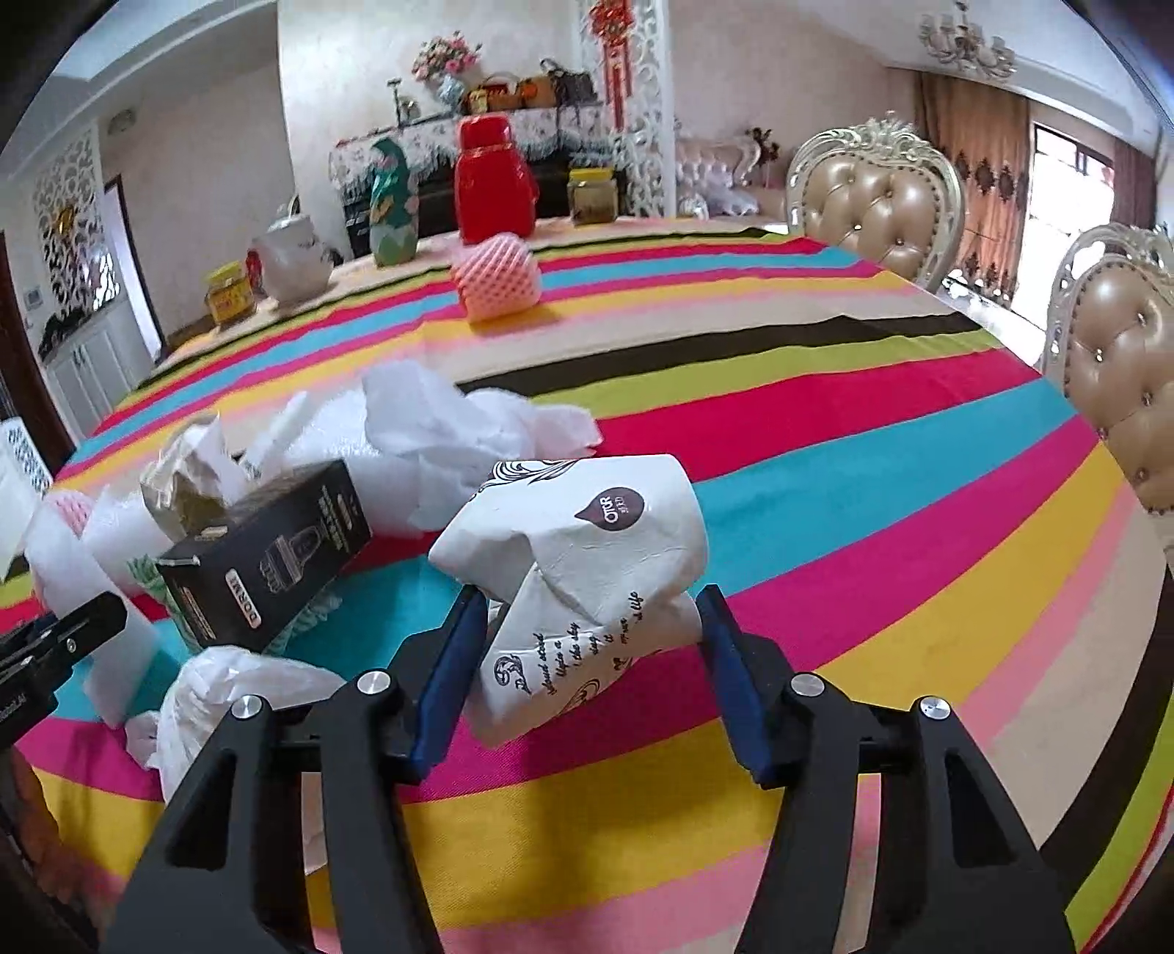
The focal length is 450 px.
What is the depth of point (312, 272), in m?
0.57
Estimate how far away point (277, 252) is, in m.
0.51
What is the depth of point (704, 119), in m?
2.48
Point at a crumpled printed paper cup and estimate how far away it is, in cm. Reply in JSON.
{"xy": [588, 558], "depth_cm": 9.7}
